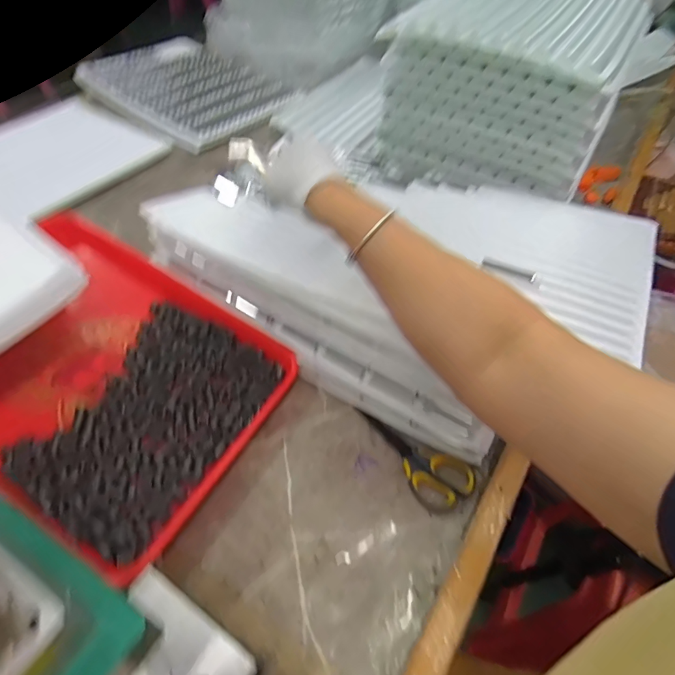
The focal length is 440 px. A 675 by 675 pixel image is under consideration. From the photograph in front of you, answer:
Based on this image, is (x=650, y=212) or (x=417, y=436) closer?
(x=417, y=436)

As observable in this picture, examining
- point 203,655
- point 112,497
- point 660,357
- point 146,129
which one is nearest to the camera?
point 203,655

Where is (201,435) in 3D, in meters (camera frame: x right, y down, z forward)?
(-0.151, 0.109, 0.491)

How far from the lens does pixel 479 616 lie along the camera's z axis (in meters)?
0.903

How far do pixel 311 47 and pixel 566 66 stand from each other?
2.526 feet

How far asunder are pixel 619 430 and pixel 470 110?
21.69 inches

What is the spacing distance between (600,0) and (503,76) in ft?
1.054

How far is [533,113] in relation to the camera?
1.955 feet

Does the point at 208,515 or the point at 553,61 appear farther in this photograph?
the point at 553,61

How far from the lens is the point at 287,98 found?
1.043 m

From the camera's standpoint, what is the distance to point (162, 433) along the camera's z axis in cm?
48.2

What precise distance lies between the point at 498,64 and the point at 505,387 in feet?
1.600

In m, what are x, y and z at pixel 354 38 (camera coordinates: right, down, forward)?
(0.045, -0.804, 1.186)

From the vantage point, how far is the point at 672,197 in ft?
3.969

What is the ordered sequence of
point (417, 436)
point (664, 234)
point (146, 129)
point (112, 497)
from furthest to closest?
1. point (664, 234)
2. point (146, 129)
3. point (417, 436)
4. point (112, 497)

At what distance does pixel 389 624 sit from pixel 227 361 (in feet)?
1.076

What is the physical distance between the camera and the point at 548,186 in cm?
64.4

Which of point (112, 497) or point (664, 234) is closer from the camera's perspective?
point (112, 497)

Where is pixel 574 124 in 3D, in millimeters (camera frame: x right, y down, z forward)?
(313, -281, 581)

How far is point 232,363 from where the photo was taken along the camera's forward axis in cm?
54.4

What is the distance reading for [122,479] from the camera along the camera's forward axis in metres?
0.451

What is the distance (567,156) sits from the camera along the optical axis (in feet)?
1.993

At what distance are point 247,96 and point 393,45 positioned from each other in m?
0.537
